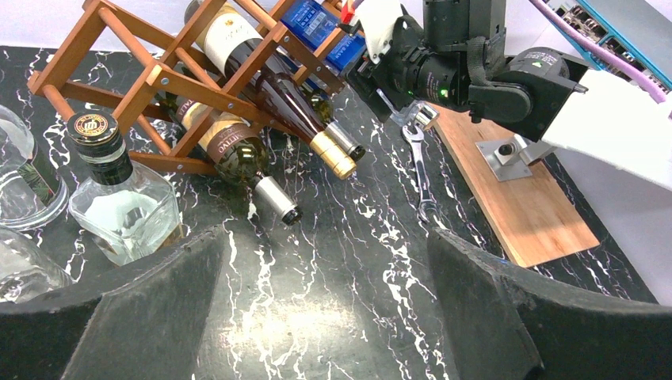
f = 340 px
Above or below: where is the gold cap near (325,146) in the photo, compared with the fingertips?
above

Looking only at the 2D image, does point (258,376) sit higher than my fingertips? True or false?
false

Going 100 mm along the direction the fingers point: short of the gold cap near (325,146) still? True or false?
true

